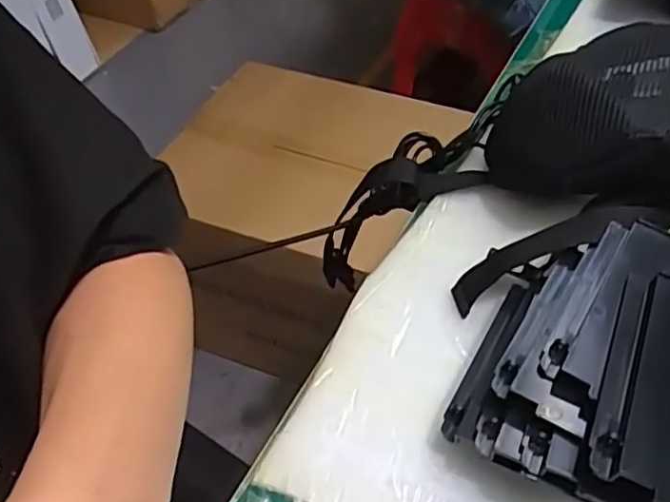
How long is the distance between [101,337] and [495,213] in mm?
305

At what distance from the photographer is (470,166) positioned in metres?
0.505

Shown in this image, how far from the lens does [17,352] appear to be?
0.874ft

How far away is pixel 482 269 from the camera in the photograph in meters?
0.410

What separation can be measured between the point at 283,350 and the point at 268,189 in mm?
280

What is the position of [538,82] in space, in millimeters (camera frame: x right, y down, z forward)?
(146, -120, 446)

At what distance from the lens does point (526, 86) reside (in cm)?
45.4

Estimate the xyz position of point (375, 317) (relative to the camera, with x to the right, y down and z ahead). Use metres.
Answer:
(0.029, 0.045, 0.429)

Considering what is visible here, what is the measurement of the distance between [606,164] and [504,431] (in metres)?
0.186

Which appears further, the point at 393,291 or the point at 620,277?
the point at 393,291

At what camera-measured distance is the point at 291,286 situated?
0.997m

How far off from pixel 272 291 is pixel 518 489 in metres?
0.713

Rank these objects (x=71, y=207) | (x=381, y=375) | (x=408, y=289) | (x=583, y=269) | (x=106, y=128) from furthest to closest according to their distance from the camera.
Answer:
(x=408, y=289)
(x=381, y=375)
(x=583, y=269)
(x=106, y=128)
(x=71, y=207)

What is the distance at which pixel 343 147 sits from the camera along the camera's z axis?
104.1 cm

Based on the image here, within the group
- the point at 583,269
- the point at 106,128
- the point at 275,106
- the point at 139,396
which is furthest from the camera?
the point at 275,106

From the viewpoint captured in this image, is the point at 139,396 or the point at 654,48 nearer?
the point at 139,396

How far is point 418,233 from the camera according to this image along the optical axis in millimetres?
477

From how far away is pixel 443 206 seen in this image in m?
0.492

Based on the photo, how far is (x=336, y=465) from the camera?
36.3cm

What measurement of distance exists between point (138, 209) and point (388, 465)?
19.2 cm

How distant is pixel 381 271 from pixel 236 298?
0.659 metres

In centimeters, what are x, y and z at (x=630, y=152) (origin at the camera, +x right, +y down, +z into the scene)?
(18.5, -6.1, 38.1)

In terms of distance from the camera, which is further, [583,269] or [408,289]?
[408,289]
